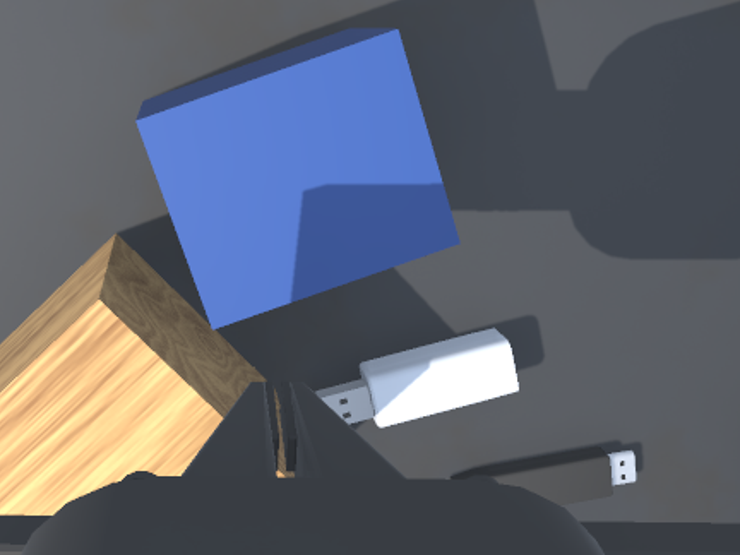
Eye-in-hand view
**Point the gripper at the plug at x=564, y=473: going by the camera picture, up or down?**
down

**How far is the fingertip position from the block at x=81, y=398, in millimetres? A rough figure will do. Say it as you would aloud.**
thirty-seven millimetres

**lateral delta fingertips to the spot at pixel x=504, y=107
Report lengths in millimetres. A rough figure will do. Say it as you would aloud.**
fifty-five millimetres right

